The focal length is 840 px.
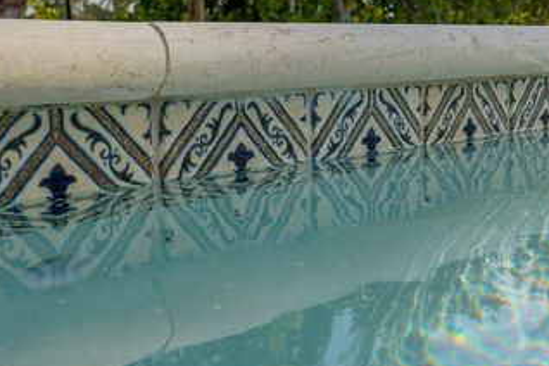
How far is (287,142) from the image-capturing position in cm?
278

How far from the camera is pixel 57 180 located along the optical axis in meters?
2.32

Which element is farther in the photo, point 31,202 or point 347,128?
point 347,128

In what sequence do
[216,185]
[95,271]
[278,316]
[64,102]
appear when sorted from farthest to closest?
[216,185] > [64,102] > [95,271] > [278,316]

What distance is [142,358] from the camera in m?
1.35

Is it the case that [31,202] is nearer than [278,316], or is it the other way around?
[278,316]

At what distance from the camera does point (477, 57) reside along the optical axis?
3.06 m

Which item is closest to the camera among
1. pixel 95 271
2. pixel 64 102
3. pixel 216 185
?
pixel 95 271

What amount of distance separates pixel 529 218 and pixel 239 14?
450cm

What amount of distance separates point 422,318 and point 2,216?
119 cm

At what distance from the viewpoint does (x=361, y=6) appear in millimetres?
7021

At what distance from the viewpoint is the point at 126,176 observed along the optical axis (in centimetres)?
244

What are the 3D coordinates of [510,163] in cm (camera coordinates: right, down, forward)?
(87, -7, 302)

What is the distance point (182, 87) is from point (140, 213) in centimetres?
36

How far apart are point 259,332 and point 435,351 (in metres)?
0.31

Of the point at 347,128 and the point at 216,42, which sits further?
the point at 347,128

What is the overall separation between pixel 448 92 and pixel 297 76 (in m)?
1.00

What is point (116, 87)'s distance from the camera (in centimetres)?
219

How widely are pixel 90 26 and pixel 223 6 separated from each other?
14.2 feet

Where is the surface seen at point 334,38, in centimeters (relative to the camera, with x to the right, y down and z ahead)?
(19, -45, 260)

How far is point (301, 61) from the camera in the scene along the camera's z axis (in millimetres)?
2511

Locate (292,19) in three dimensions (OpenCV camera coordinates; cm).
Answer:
(14, -124, 628)

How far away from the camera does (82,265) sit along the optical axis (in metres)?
1.86
